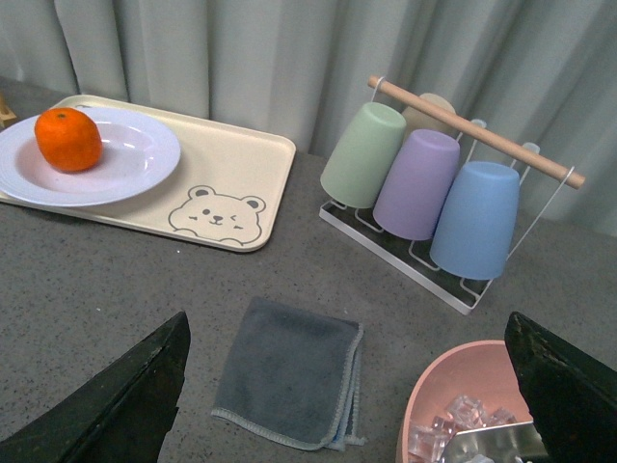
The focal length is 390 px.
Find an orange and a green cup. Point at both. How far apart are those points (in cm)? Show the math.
Orange: pixel (67, 135), depth ≈ 46.7 cm
Green cup: pixel (362, 156), depth ≈ 42.4 cm
Offset in the image plane ≈ 35.7 cm
Depth offset = 46.7 - 42.4 = 4.3 cm
Total distance = √(offset in the image plane² + depth offset²) = √(35.7² + 4.3²) = 36.0 cm
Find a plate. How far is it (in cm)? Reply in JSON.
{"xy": [140, 156], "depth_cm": 55.5}
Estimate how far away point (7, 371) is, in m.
0.317
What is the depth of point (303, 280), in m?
0.444
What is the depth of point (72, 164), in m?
0.487
